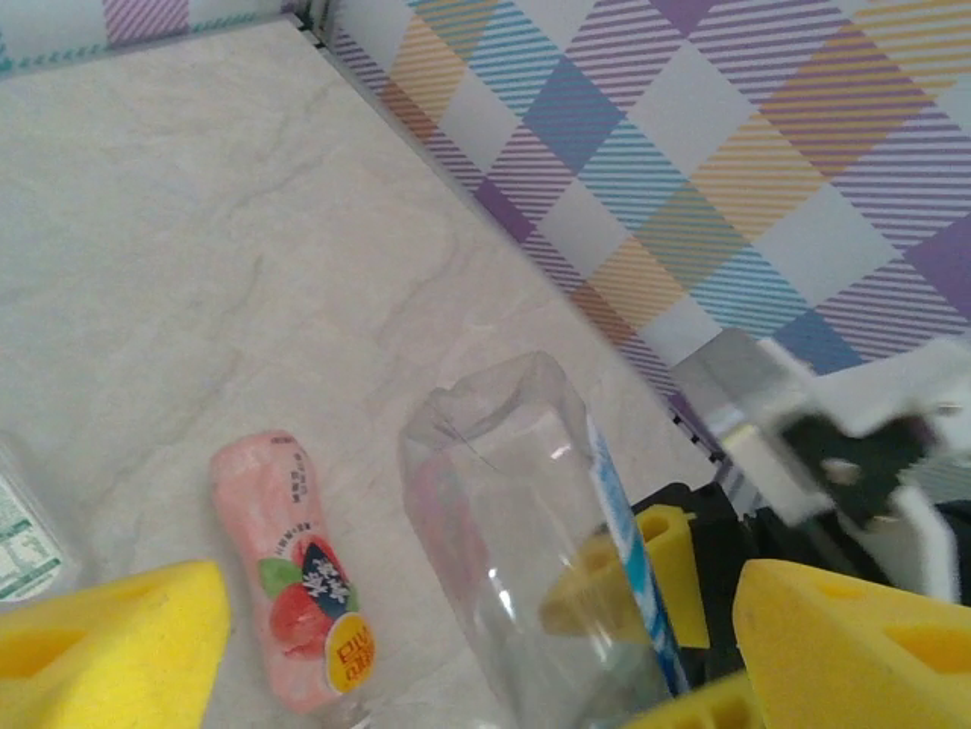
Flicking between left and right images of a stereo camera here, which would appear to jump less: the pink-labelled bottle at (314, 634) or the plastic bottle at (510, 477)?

The pink-labelled bottle.

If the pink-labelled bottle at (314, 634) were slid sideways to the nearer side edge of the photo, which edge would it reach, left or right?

Left.

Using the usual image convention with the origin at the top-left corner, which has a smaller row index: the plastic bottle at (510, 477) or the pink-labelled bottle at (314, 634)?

The plastic bottle.

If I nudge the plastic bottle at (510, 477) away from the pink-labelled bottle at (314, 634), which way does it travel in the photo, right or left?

Right.

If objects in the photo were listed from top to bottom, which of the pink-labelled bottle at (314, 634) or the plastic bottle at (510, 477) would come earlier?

The plastic bottle.

